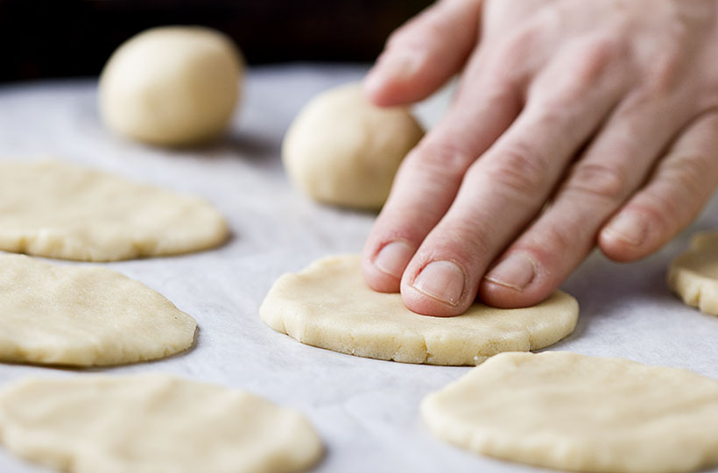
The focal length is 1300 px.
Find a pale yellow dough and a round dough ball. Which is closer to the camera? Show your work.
Pale yellow dough: pixel (398, 328), depth ≈ 28.0 cm
Round dough ball: pixel (171, 86), depth ≈ 43.0 cm
Compare the depths: 28.0 < 43.0
Answer: pale yellow dough
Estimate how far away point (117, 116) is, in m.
0.440
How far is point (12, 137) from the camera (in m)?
0.436
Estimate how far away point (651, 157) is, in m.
0.333
